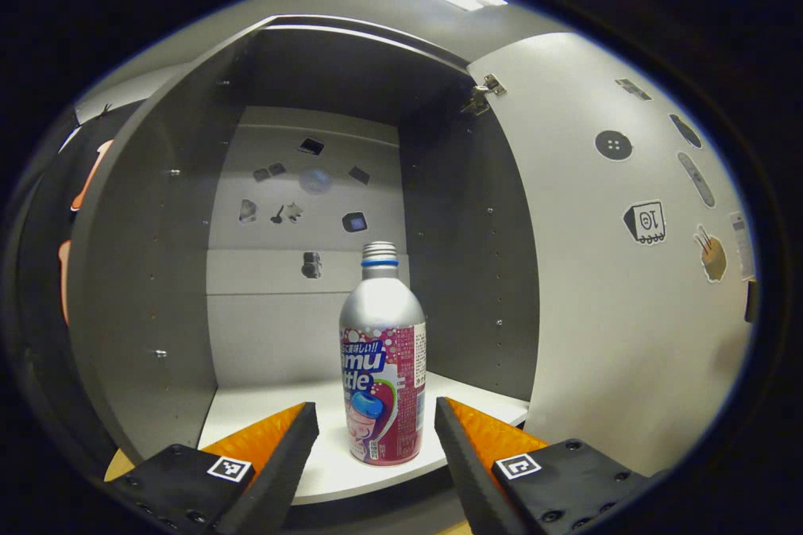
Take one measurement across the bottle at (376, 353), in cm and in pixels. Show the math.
Actual size ≈ 6.0 cm
Edge pixels: (341, 353), (425, 353)
Apparent size = 425 - 341 = 84 px
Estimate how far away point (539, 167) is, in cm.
21.3
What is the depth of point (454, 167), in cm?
35.2
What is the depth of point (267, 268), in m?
0.364
